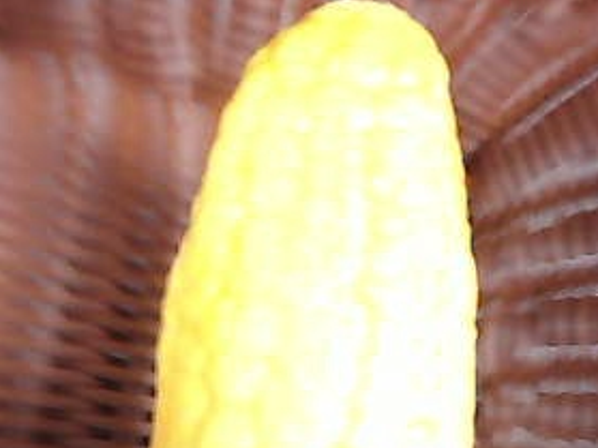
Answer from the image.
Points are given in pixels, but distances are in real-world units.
Find the distance between the point at (371, 174) and the point at (326, 63). Reply in plain English.
Somewhere around 1.6 centimetres.

How far is the point at (326, 63) from where the picture was taken? Reply in plain English.
It's about 11.6 centimetres away.

Would you say the point at (331, 230) sits under 4 centimetres away from the camera?
no

What's the camera depth reading for the point at (301, 196)? Reply in plain English.
Maybe 10.7 centimetres.

Please report the distance between the lens and the point at (371, 174). Reply in plain English.
Estimated at 10.8 centimetres.

